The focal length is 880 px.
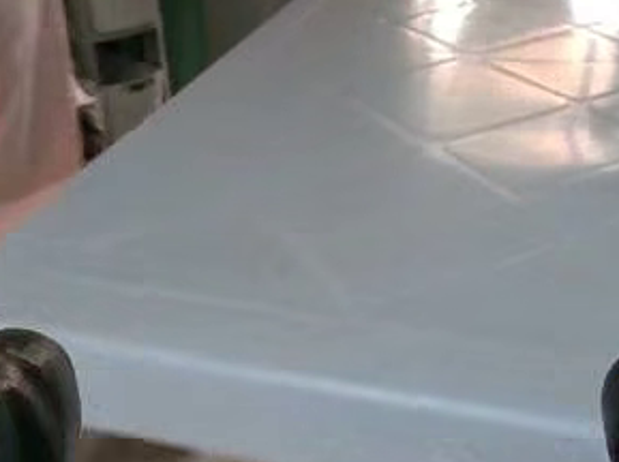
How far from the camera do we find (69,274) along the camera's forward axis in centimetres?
33.5

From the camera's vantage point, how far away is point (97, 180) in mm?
420

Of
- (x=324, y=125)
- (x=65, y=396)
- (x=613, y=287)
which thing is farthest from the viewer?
(x=324, y=125)

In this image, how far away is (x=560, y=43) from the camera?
2.101 feet

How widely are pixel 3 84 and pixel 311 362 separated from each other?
1.646 ft

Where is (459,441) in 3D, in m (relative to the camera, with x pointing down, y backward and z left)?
(0.065, -0.262, -0.046)

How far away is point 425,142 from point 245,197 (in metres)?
0.114

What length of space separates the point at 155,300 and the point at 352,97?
0.251 meters

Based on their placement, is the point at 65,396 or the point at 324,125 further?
the point at 324,125

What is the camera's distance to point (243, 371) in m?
0.279

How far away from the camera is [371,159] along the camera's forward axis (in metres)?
0.443

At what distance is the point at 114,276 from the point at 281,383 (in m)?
0.094

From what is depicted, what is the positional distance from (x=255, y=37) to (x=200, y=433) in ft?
1.433

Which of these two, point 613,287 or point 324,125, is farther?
point 324,125

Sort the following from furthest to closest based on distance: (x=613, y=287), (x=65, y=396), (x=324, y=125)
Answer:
(x=324, y=125) > (x=613, y=287) > (x=65, y=396)

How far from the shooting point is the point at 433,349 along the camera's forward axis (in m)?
0.288

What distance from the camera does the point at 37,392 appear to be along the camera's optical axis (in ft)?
0.280

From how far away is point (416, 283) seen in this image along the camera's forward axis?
1.082ft

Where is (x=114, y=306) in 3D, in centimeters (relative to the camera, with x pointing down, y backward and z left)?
(2.8, -31.3, 7.1)

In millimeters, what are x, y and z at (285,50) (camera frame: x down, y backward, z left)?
(-126, -634, 17)

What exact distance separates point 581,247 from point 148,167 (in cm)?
20.7

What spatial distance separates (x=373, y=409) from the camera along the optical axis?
0.877ft
